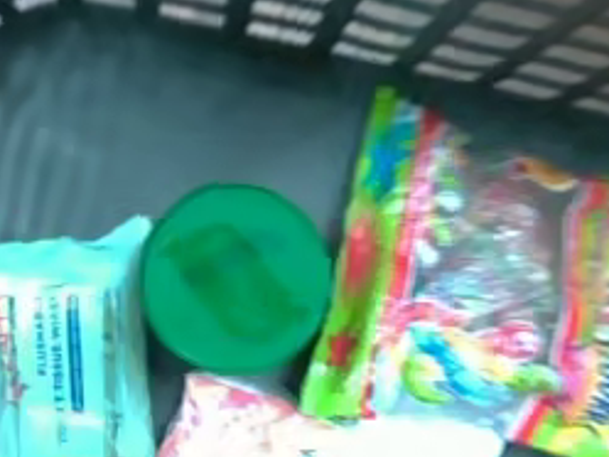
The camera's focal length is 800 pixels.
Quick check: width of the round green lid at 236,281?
Close to 65 millimeters.

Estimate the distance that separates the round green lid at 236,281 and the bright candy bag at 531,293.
Straight line: 130 millimeters.

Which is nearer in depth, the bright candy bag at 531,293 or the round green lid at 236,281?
The round green lid is closest.

